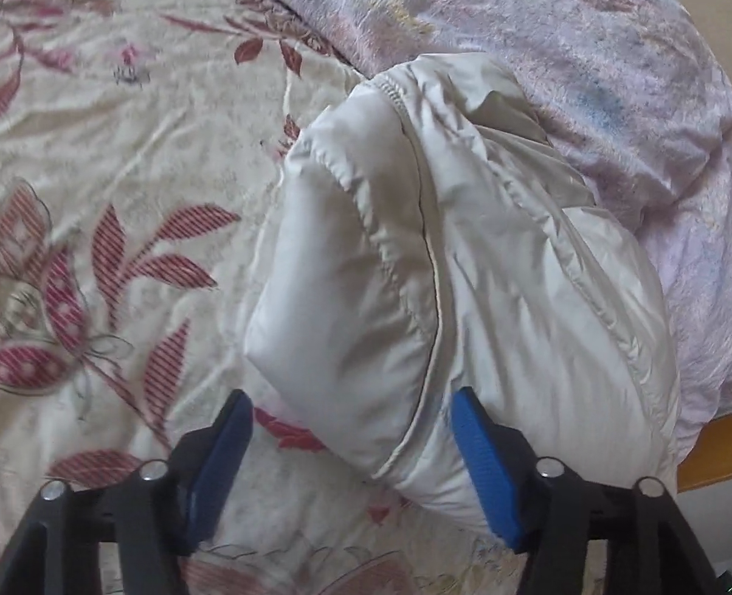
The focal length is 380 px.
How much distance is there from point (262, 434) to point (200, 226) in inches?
3.33

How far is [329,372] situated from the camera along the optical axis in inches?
4.18

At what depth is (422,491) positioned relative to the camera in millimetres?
117

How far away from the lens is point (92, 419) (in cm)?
9.0

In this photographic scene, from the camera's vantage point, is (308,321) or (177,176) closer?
(308,321)

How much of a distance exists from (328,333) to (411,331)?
28mm

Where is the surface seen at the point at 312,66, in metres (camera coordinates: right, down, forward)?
(-0.037, -0.162, 0.225)

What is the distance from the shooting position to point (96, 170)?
11.5 cm

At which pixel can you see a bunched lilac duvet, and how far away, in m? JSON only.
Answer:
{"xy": [509, 10], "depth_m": 0.225}

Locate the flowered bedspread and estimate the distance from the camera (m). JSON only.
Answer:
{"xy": [41, 223], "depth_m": 0.095}

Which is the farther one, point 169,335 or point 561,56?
point 561,56

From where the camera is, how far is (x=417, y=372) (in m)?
0.116

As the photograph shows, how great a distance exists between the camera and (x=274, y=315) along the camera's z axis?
10.5cm

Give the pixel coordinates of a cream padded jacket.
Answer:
[454, 284]

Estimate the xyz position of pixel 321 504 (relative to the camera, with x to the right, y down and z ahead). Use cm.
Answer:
(-1.7, 7.9, 12.7)

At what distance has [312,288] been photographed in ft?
0.347

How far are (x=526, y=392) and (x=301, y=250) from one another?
89 mm

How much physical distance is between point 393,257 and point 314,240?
2.6 cm

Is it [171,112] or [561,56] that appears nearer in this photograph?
[171,112]

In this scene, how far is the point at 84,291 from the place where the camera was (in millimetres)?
101
